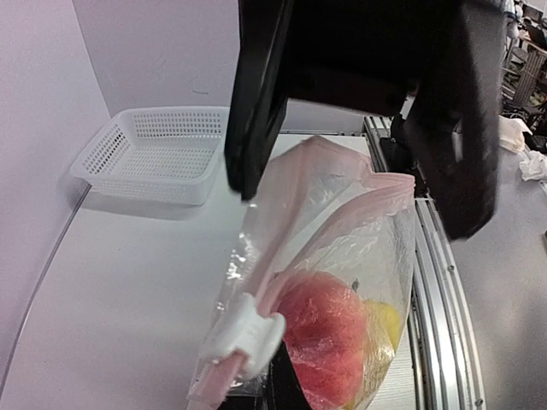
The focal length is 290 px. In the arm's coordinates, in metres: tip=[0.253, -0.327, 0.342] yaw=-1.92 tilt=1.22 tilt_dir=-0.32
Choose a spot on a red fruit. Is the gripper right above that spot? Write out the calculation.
Red fruit: pixel (323, 336)
Spot straight below the gripper: (284, 408)
Error right in the image ≈ 0.024 m
Error up in the image ≈ 0.011 m
Image right, in the arm's axes = (cos(yaw), sin(yaw)) = (cos(-1.92), sin(-1.92)) = (-0.342, -0.940)
Image up, in the arm's axes = (-sin(yaw), cos(yaw)) = (0.940, -0.342)
Move = error right · image right + error up · image up = 0.024 · (-0.342, -0.940) + 0.011 · (0.940, -0.342) = (0.002, -0.026) m
New position = tip + move = (0.253, -0.327) + (0.002, -0.026) = (0.255, -0.353) m
Distance to move = √(0.002² + (-0.026)²) = 0.026 m
Lined up (within 0.02 m)? 0.026 ≥ 0.02, so no
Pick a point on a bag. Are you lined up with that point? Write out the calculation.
Bag: pixel (348, 311)
Spot straight below the gripper: (284, 408)
Error right in the image ≈ 0.037 m
Error up in the image ≈ 0.022 m
Image right, in the arm's axes = (cos(yaw), sin(yaw)) = (cos(-1.92), sin(-1.92)) = (-0.342, -0.940)
Image up, in the arm's axes = (-sin(yaw), cos(yaw)) = (0.940, -0.342)
Move = error right · image right + error up · image up = 0.037 · (-0.342, -0.940) + 0.022 · (0.940, -0.342) = (0.008, -0.042) m
New position = tip + move = (0.253, -0.327) + (0.008, -0.042) = (0.261, -0.369) m
Distance to move = √(0.008² + (-0.042)²) = 0.043 m
Lined up (within 0.02 m)? 0.043 ≥ 0.02, so no
